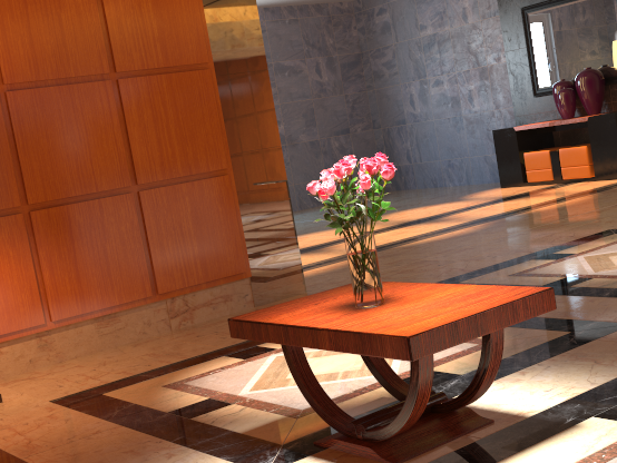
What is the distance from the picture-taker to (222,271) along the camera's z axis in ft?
24.4

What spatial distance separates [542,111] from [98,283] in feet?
30.8

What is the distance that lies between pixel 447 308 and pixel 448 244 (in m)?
5.84

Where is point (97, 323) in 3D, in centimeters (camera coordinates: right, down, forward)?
(-147, 64, 691)

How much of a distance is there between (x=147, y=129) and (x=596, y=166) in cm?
771

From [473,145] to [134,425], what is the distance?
1188 centimetres

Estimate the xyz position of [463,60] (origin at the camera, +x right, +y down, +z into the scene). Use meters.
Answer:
(2.48, -2.73, 15.71)

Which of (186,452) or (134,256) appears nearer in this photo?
(186,452)

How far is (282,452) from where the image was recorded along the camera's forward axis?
13.0 feet

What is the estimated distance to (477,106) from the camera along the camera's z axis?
15.7m

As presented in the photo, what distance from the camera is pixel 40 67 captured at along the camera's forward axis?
6665 millimetres

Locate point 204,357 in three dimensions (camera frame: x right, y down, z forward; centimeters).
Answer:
(-64, 78, 608)

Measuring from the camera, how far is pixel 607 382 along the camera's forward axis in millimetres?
4131

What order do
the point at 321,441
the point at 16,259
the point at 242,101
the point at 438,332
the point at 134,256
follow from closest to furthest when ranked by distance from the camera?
the point at 438,332 → the point at 321,441 → the point at 16,259 → the point at 134,256 → the point at 242,101

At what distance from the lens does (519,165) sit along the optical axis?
14.1 meters

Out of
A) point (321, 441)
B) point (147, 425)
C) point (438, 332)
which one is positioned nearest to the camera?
point (438, 332)

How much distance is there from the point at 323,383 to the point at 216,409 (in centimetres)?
55

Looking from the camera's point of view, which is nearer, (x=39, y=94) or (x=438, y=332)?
(x=438, y=332)

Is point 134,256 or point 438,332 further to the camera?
point 134,256

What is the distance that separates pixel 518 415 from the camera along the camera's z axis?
390cm

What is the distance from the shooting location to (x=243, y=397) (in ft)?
16.2

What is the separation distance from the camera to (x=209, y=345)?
6438 millimetres

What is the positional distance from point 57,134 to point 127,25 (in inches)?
37.6
